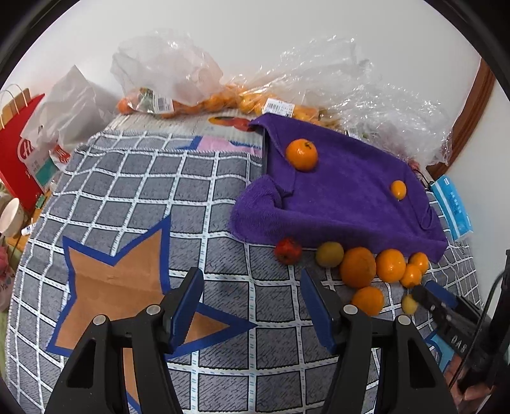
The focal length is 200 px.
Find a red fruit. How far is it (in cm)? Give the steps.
Position in the image: (287, 251)
Endpoints: (276, 245), (299, 259)
Apparent span = sqrt((299 - 276)^2 + (259 - 245)^2) = 27 px
True span: about 2.4 cm
Depth = focal length * true span / apparent span = 200 * 2.4 / 27 = 17.8 cm
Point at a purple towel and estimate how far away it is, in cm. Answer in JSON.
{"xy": [344, 204], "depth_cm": 23.5}
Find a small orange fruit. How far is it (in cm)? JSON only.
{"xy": [398, 189], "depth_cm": 25.7}
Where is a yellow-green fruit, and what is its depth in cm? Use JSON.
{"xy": [330, 254], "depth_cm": 16.9}
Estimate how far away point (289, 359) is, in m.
0.122
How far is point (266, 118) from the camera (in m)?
0.259
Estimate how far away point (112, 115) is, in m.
0.316
